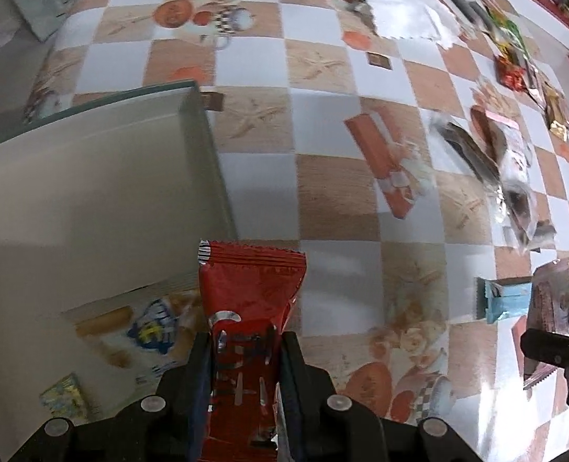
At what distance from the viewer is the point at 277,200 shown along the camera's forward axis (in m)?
0.224

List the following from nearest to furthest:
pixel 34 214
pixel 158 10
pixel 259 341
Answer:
pixel 259 341 → pixel 34 214 → pixel 158 10

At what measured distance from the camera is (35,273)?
17.3 centimetres

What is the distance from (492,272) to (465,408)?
0.391 feet

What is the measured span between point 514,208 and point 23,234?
428 millimetres

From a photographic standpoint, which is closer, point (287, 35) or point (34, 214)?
point (34, 214)

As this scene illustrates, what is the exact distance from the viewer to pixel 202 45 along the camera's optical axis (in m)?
0.251

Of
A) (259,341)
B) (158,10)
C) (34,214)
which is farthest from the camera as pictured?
(158,10)

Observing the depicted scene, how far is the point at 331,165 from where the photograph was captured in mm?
238

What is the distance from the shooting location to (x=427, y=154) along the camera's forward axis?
258 mm

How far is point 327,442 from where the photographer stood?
65mm

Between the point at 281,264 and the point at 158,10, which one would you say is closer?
the point at 281,264

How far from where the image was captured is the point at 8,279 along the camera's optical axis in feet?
0.545

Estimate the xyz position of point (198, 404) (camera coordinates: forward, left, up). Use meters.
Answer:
(0.074, 0.022, -0.045)

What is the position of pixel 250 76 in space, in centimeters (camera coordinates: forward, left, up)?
(24.8, 2.5, 13.0)

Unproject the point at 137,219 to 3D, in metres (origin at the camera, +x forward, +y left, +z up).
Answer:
(0.197, 0.096, 0.009)

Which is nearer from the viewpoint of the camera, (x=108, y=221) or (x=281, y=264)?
(x=281, y=264)

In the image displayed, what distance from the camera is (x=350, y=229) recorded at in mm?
228

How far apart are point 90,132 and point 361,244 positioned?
0.710 ft

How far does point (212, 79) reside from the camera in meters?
0.242

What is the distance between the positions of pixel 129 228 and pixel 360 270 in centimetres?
16.0

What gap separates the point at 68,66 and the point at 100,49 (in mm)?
34

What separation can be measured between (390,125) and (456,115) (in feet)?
0.297
